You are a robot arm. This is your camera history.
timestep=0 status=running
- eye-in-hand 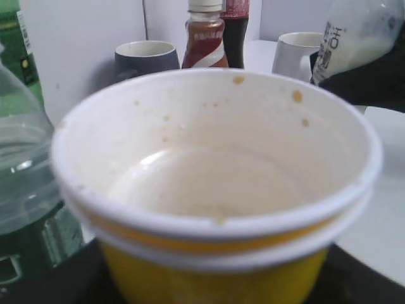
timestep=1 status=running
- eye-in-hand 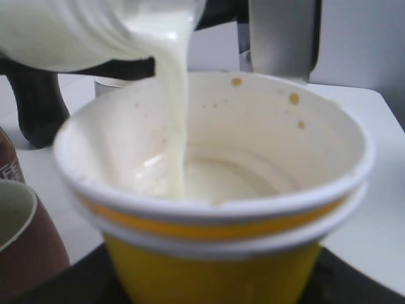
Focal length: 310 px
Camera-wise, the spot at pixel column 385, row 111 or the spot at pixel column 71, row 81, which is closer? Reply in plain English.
Of the spot at pixel column 385, row 111 and the spot at pixel column 71, row 81, the shallower in depth is the spot at pixel column 385, row 111.

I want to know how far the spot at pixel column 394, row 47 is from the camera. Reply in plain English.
The spot at pixel column 394, row 47 sits 54.3cm from the camera.

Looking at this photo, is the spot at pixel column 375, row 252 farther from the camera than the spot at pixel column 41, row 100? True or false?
false

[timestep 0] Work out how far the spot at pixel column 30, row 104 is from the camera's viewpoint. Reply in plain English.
Along the camera's viewing axis, the spot at pixel column 30, row 104 is 15.6cm out.

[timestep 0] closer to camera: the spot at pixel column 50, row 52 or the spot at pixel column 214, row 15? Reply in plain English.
In the comparison between the spot at pixel column 50, row 52 and the spot at pixel column 214, row 15, the closer to the camera is the spot at pixel column 214, row 15.

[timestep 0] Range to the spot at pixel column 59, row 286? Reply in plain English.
The depth of the spot at pixel column 59, row 286 is 6.5cm.

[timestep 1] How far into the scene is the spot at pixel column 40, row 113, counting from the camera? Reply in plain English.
The camera depth at the spot at pixel column 40, row 113 is 38.8cm.

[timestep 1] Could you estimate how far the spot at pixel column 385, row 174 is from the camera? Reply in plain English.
The z-distance from the camera to the spot at pixel column 385, row 174 is 36.4cm.

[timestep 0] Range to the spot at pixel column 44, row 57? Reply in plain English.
The camera is separated from the spot at pixel column 44, row 57 by 37.7cm.

